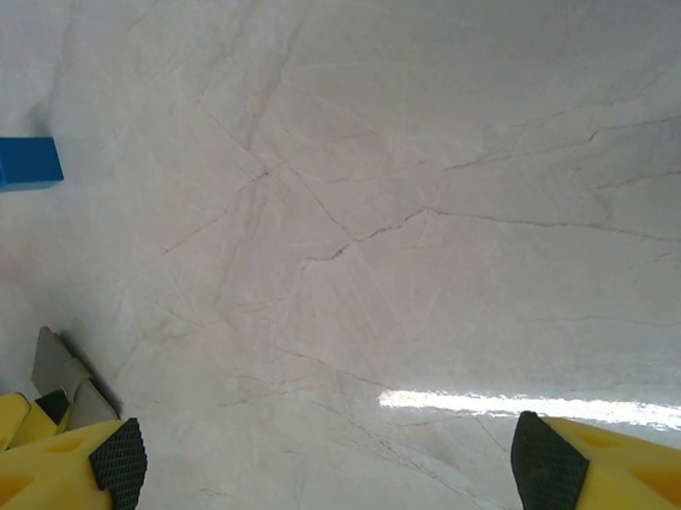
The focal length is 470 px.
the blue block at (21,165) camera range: 32 centimetres
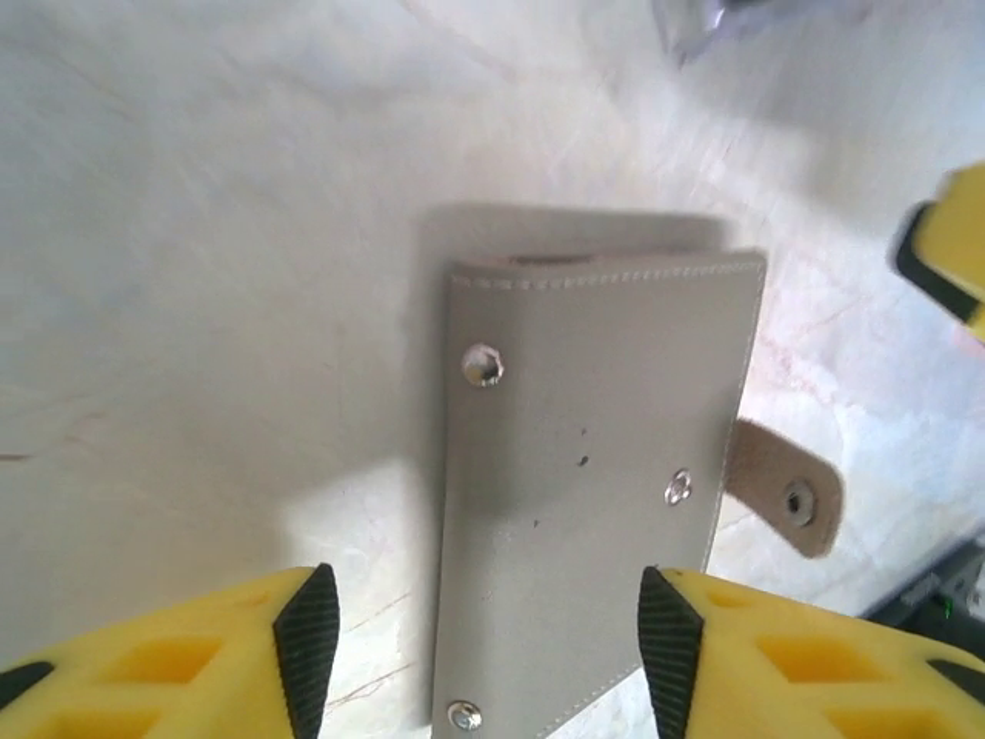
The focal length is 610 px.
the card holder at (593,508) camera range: 12 centimetres
